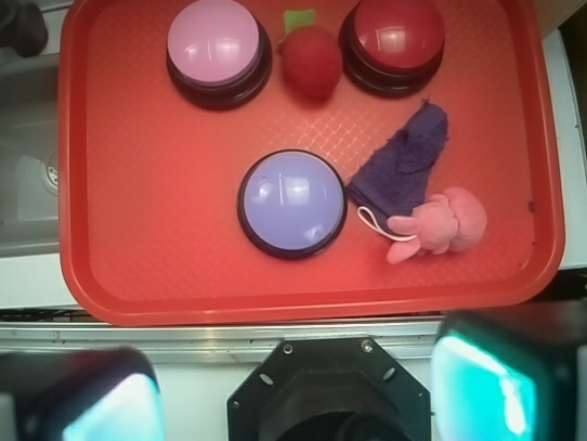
**is the camera less than 710 millimetres away from the spot at 36,44
Yes or no?**
Yes.

**So how far is the spot at 82,235 from the spot at 36,44?**
175 millimetres.

**Say whether the spot at 31,331 is located less than 200 millimetres from the camera that shot this. Yes or no?**
No.

